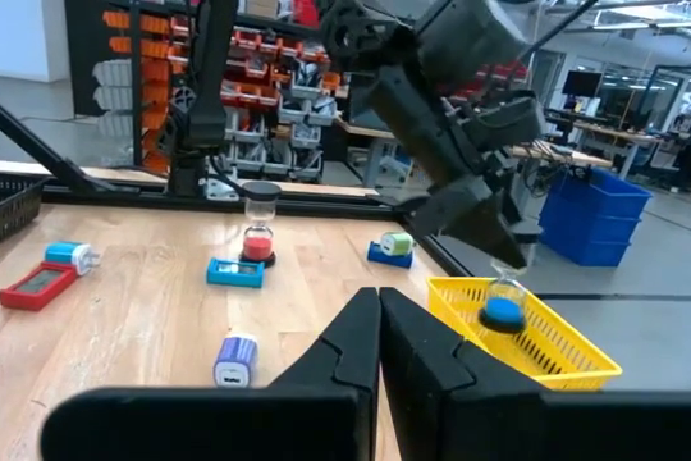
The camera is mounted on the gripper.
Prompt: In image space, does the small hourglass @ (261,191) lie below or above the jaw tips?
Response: Above.

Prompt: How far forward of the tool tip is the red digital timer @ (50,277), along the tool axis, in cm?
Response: 27.0cm.

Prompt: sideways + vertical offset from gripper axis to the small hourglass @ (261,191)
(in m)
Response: Left 0.102m, then down 0.076m.

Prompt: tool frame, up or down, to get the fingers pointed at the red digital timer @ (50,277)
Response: Down.

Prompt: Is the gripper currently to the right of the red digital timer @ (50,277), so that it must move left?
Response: Yes.

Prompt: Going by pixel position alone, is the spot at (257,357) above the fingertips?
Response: No.

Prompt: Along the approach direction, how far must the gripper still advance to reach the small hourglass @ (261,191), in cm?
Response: 39.1cm.

